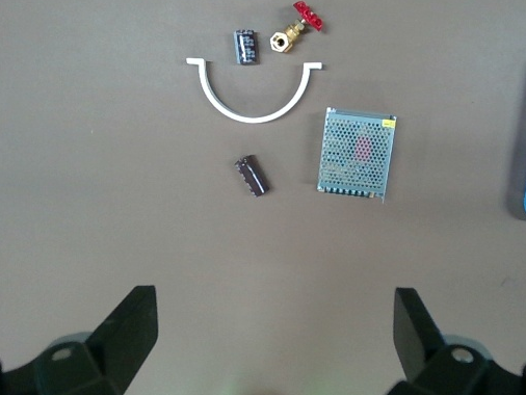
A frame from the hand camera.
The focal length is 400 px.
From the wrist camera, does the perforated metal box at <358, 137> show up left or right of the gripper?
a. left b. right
b

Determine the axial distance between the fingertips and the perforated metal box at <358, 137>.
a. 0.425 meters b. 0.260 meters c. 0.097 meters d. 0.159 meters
a

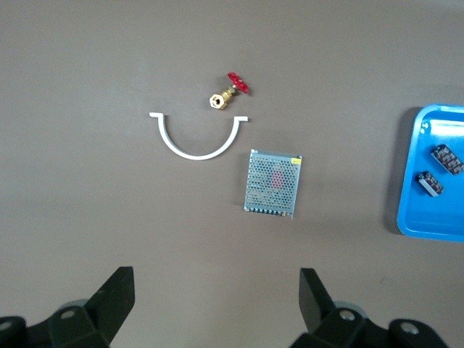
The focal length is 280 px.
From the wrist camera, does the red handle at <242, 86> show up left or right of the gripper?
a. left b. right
b

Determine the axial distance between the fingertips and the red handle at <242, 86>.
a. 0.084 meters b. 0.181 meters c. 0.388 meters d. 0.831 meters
c

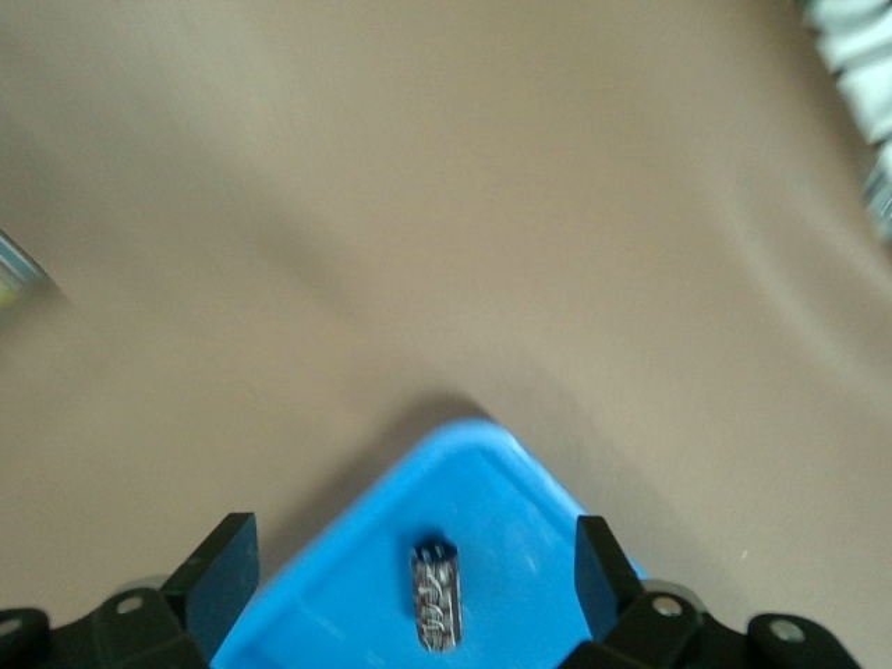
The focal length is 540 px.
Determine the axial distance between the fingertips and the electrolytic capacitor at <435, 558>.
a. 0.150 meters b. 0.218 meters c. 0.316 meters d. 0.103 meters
a

